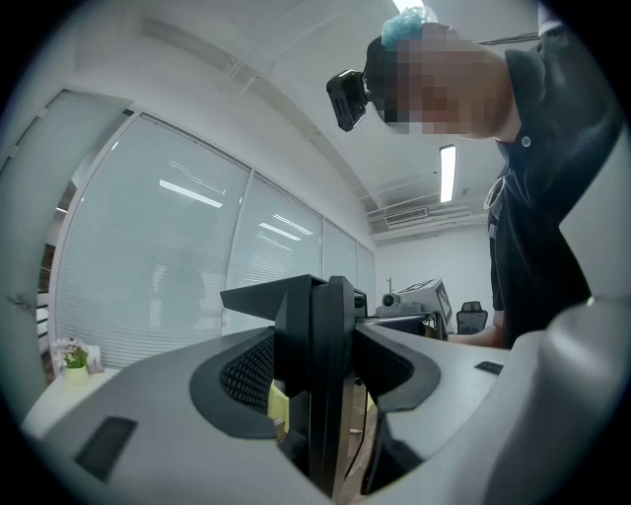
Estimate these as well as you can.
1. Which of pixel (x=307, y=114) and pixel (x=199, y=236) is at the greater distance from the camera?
pixel (x=307, y=114)
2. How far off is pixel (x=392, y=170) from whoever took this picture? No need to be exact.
207 cm
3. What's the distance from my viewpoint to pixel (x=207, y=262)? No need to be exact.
83 cm
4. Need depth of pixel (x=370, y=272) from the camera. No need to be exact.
283 cm
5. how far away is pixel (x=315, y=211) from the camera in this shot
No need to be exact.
173 cm
